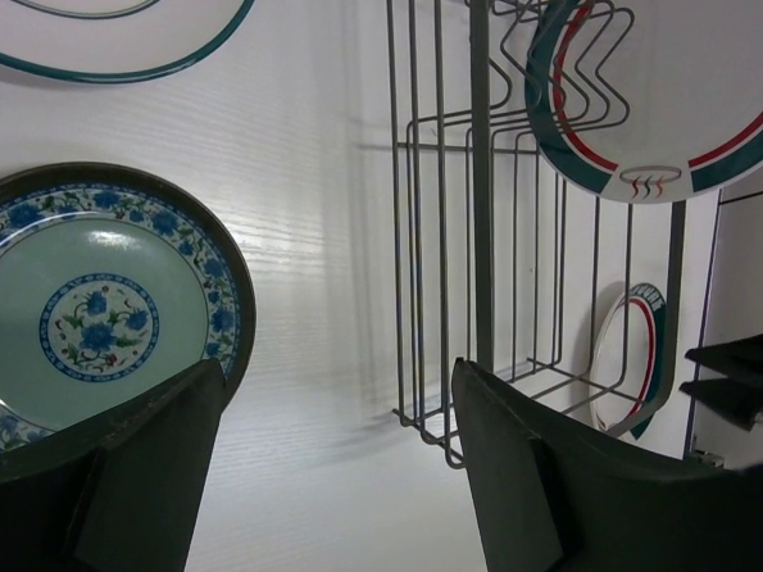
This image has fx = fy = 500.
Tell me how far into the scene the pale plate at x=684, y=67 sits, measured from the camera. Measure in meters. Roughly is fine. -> 0.35 metres.
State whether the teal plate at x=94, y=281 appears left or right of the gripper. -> Left.
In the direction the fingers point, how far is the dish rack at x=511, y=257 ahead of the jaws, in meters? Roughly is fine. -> 0.24 metres.
